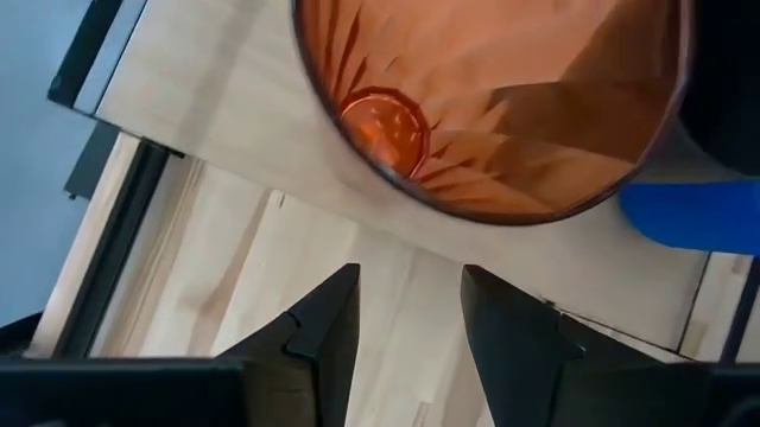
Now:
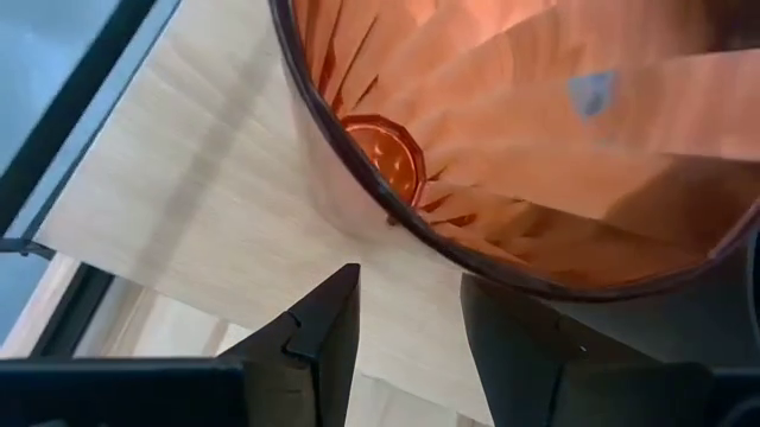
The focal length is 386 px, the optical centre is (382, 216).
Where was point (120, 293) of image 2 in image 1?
[163, 198]
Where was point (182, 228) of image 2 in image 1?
[213, 101]
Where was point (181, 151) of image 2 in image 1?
[206, 35]
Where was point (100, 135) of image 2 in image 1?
[139, 24]
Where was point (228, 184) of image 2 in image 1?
[248, 61]
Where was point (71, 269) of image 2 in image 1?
[123, 172]
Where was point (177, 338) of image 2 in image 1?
[215, 236]
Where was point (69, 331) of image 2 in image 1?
[125, 230]
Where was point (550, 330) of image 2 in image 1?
on the gripper
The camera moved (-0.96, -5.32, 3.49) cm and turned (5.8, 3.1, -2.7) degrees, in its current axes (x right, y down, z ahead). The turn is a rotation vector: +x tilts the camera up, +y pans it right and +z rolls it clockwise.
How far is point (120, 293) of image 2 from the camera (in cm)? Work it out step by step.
Same point in image 1: (163, 198)
Lens distortion: small
Without the rotation = (163, 198) rotated by (-5.8, -3.1, 2.7) degrees = (135, 226)
Shift in y = 226 - 293 = -67 px
Pixels from centre = 226 - 216 = 10 px
Depth = (focal length * move down - pixels from centre * move ahead) / shift = (386 * (-5.32) - 10 * 3.49) / (-67) = (-2053.52 - 34.9) / (-67) = -2088.42 / (-67) = 31.2 cm
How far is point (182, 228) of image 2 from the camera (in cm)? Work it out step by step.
Same point in image 1: (213, 101)
Lens distortion: small
Without the rotation = (213, 101) rotated by (-5.8, -3.1, 2.7) degrees = (197, 132)
Shift in y = 132 - 228 = -96 px
Pixels from centre = 132 - 216 = -84 px
Depth = (focal length * move down - pixels from centre * move ahead) / shift = (386 * (-5.32) - (-84) * 3.49) / (-96) = (-2053.52 - (-293.16)) / (-96) = -1760.36 / (-96) = 18.3 cm
